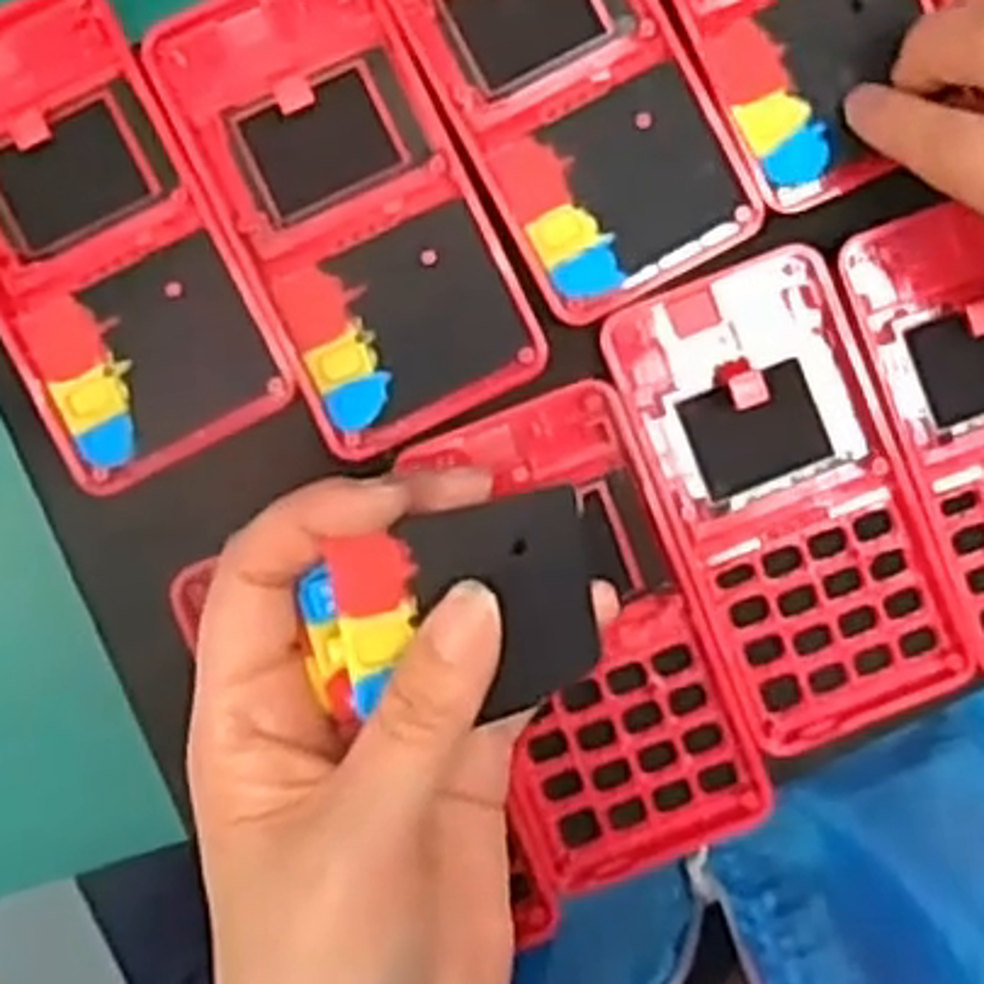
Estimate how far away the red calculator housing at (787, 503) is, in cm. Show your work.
Endpoints: (697, 276), (876, 728)
Actual size ≈ 12.7 cm
Apparent size = √((876 − 697)² + (728 − 276)²) = 486 px
Focal length ≈ 1440 px
Depth = focal length × actual size / apparent size = 1440 × 12.7 / 486 = 37.6 cm
